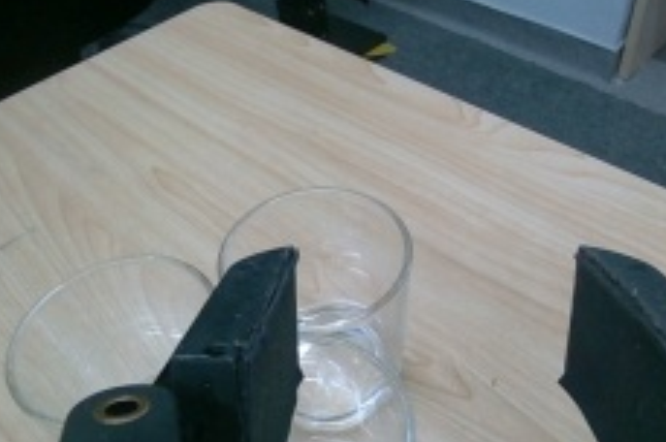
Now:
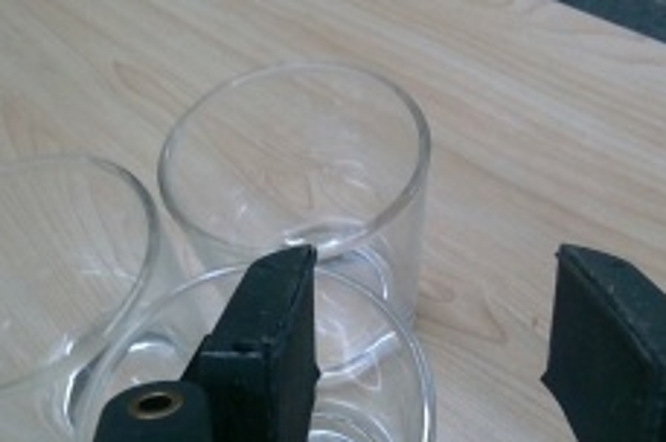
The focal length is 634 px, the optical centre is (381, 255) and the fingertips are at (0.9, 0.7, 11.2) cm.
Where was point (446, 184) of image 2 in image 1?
[424, 273]
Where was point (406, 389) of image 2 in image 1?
[395, 420]
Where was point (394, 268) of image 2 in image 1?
[384, 341]
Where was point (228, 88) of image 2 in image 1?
[267, 205]
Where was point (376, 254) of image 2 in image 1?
[372, 329]
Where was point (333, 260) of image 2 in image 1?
[338, 333]
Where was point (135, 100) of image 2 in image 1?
[171, 199]
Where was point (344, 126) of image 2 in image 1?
[347, 225]
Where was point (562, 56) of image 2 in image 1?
[518, 169]
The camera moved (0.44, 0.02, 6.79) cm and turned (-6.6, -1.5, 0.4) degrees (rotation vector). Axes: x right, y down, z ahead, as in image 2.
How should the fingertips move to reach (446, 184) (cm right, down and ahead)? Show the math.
In image 1: (424, 273)
Lens distortion: small
Corrected for the turn = (424, 273) rotated by (6.6, 1.5, -0.4) degrees = (441, 199)
Parallax in y = 199 - 184 = 15 px
Pixels from centre = 199 - 255 = -56 px
Depth = (focal length * move down - pixels from centre * move ahead) / parallax = (634 * 0.02 - (-56) * 6.79) / 15 = (12.68 - (-380.24)) / 15 = 392.92 / 15 = 26.2 cm
Right of the camera = (x - centre x) * depth / focal length = (446 - 381) * 26.2 / 634 = 2.7 cm
Down from the camera = (y - centre y) * depth / focal length = (184 - 255) * 26.2 / 634 = -2.9 cm
Offset = (right, down, depth) - fingertips = (2.7, -2.9, 26.2) - (0.9, 0.7, 11.2) = (1.8, -3.6, 15.0) cm
Is that point where the fingertips would close? no
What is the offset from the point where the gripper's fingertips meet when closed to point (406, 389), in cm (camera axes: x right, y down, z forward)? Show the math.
In image 1: (395, 420)
Lens distortion: small
Corrected for the turn = (395, 420) rotated by (6.6, 1.5, -0.4) degrees = (412, 344)
Parallax in y = 344 - 389 = -45 px
Pixels from centre = 344 - 255 = 89 px
Depth = (focal length * move down - pixels from centre * move ahead) / parallax = (634 * 0.02 - 89 * 6.79) / (-45) = (12.68 - 604.31) / (-45) = -591.63 / (-45) = 13.1 cm
Right of the camera = (x - centre x) * depth / focal length = (406 - 381) * 13.1 / 634 = 0.5 cm
Down from the camera = (y - centre y) * depth / focal length = (389 - 255) * 13.1 / 634 = 2.8 cm
Offset = (right, down, depth) - fingertips = (0.5, 2.8, 13.1) - (0.9, 0.7, 11.2) = (-0.4, 2.1, 1.9) cm
Is that point where the fingertips would close? no
